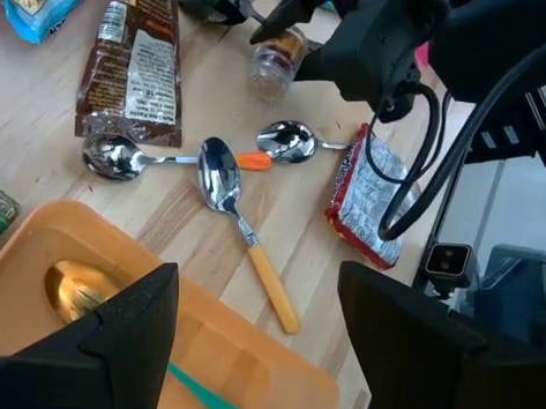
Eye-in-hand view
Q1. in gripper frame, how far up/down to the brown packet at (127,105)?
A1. up: 0.035 m

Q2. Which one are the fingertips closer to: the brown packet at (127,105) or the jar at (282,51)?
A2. the brown packet

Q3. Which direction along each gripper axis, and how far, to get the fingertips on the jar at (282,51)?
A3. right: 0.034 m / up: 0.074 m / forward: 0.238 m

